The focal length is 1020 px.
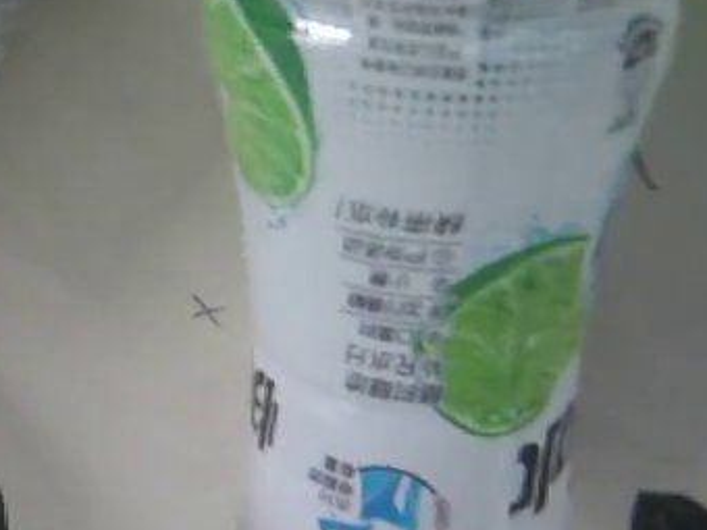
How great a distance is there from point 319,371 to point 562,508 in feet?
0.185

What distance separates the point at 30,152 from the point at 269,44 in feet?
0.405

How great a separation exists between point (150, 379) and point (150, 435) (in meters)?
0.019

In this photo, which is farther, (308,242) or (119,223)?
(119,223)

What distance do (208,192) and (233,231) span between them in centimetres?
1.1

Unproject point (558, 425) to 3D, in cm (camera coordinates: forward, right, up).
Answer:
(17.0, 3.4, -2.6)

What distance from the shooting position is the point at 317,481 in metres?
0.169

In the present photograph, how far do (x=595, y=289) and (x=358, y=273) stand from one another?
0.085 m

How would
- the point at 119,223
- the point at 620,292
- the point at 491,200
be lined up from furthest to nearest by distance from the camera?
the point at 119,223 > the point at 620,292 > the point at 491,200

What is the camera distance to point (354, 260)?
144mm

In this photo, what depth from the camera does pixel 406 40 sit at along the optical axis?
12.4 centimetres

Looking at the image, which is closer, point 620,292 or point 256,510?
point 256,510

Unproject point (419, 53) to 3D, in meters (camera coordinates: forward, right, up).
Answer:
(0.125, 0.008, 0.026)

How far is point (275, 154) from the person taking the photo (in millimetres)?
141

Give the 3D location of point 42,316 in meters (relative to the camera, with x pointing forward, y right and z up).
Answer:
(0.261, -0.080, -0.013)

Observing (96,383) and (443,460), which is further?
(96,383)

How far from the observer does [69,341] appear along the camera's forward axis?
0.262 metres

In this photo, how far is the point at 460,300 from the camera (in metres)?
0.145

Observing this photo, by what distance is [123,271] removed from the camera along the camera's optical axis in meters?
0.246

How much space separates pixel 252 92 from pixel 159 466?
16.4 cm

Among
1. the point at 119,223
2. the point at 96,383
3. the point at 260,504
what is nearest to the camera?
the point at 260,504

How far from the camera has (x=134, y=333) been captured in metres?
0.255

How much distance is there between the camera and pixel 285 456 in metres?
0.172
